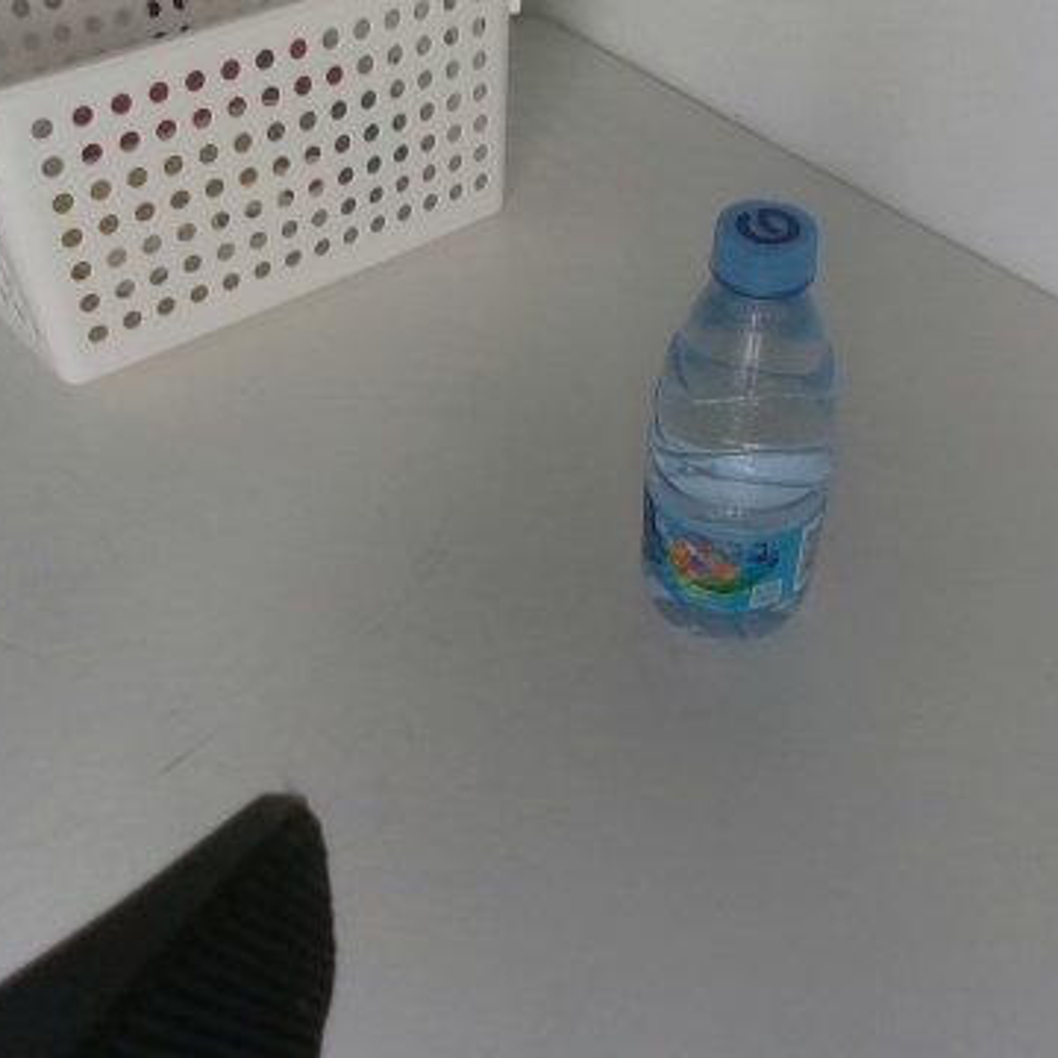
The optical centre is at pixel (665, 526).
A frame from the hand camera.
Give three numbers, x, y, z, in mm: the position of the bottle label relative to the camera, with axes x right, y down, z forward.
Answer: (25, 17, 464)
